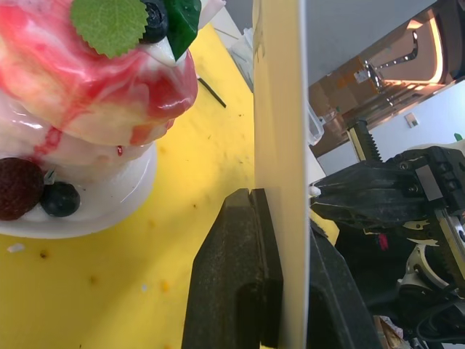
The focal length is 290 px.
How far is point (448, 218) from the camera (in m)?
0.149
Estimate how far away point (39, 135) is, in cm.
9.6
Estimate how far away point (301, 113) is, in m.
0.052
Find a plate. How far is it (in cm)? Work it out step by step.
Location: (109, 201)
Endpoints: (76, 187), (98, 230)
Size in the image = sqrt((98 - 76)**2 + (230 - 187)**2) = 48 px
Actual size ~ 2.1 cm
Depth = focal length * actual size / size in the image = 290 * 2.1 / 48 = 12.7 cm
